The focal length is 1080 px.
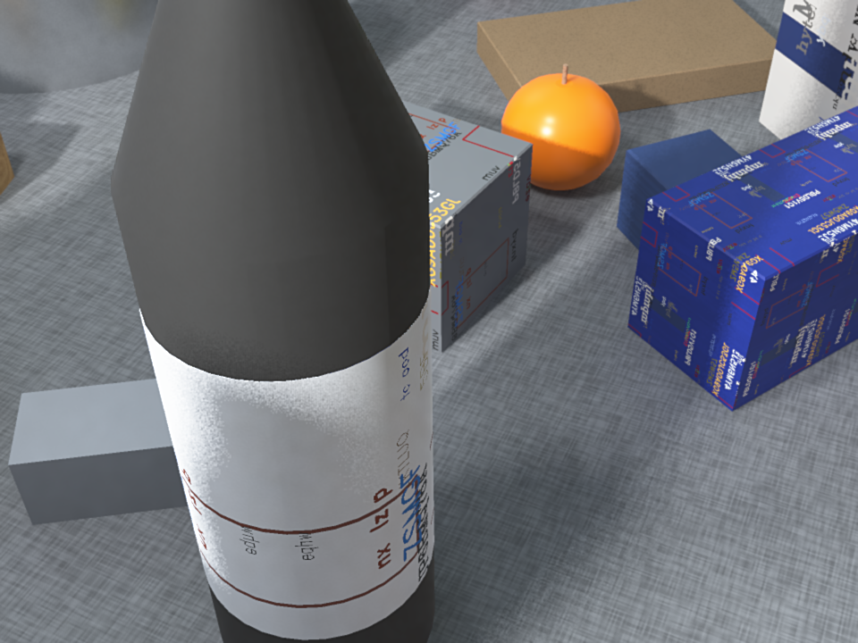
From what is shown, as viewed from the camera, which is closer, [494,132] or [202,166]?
[202,166]

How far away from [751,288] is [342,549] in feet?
0.655

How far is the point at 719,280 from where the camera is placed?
1.399ft

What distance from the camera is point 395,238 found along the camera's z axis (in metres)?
0.246

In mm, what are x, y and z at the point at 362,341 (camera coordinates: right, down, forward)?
(-16, 5, 256)

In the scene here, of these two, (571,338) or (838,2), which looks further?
(838,2)

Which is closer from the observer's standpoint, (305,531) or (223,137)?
(223,137)

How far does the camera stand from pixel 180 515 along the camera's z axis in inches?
16.33

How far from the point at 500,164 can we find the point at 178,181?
256 millimetres

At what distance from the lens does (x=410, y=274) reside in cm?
26.0

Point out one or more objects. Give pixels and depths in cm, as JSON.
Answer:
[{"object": "box", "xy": [635, 50], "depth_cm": 64.7}]

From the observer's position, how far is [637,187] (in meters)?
0.518

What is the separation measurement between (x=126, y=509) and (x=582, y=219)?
27.2 centimetres

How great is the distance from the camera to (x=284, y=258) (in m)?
0.232

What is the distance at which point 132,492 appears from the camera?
40.8 cm

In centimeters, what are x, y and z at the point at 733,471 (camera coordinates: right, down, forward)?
(12.1, 5.9, 42.9)

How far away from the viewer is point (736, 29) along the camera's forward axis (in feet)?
2.183

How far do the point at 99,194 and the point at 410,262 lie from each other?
36.8cm
